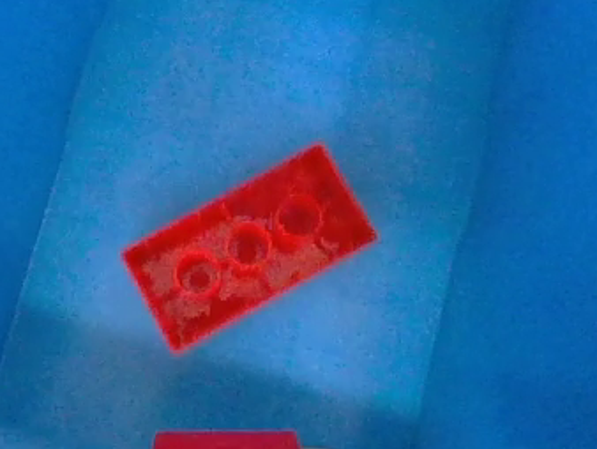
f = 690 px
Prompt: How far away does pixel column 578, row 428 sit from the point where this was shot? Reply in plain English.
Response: Pixel column 578, row 428 sits 12.2 cm from the camera.

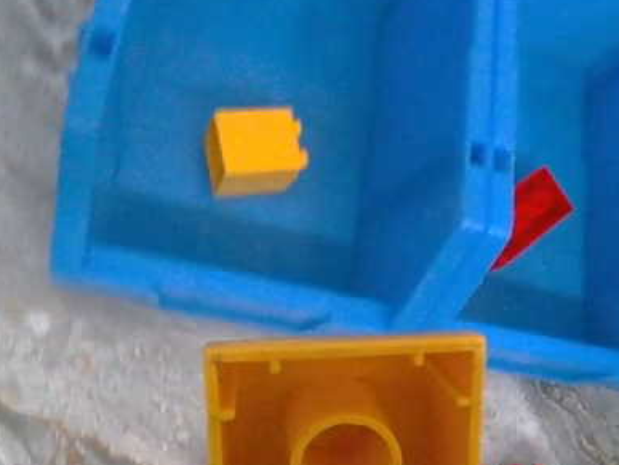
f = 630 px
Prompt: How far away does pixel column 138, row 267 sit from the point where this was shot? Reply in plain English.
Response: Pixel column 138, row 267 sits 24.8 cm from the camera.

